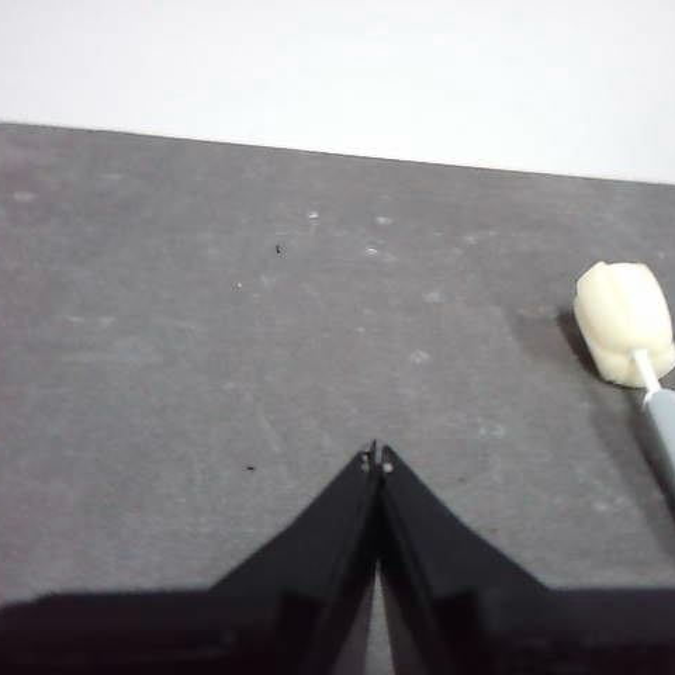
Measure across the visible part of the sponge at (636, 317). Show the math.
Actual size ≈ 5.0 cm
Opposite edges: (586, 339), (666, 304)
Size in pixels = sqrt((666 - 586)^2 + (339 - 304)^2) = 87 px
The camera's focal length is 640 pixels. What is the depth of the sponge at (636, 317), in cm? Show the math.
Depth = focal length * actual size / size in pixels = 640 * 5.0 / 87 = 36.8 cm
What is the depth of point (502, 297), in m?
0.484
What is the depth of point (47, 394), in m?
0.323
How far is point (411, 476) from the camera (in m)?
0.113
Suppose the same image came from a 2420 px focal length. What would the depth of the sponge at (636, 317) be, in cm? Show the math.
Depth = focal length * actual size / size in pixels = 2420 * 5.0 / 87 = 139.1 cm
